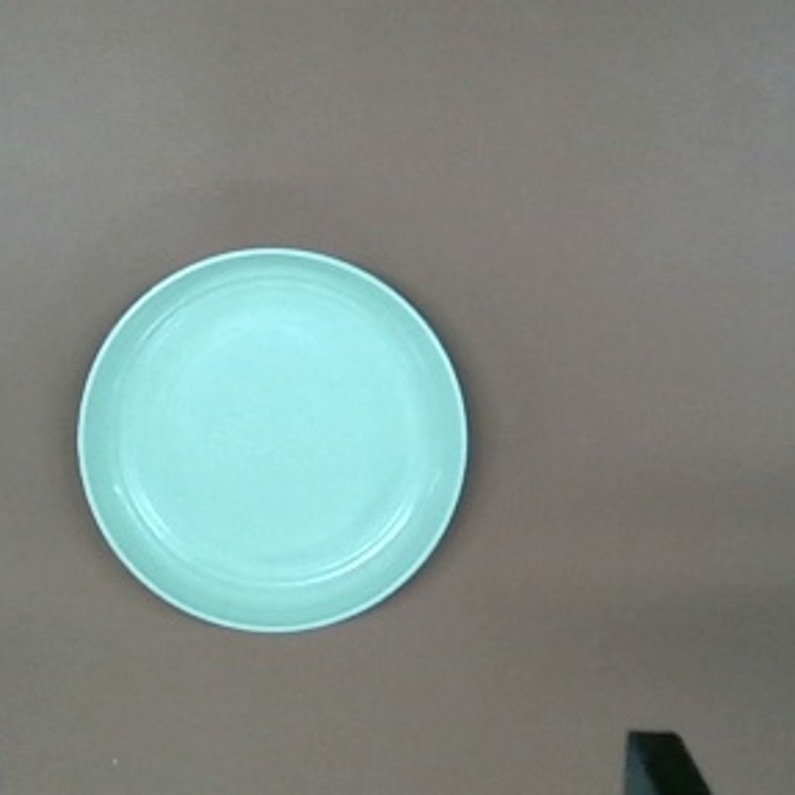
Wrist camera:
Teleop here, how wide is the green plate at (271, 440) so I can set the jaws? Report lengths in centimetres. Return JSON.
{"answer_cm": 20.0}

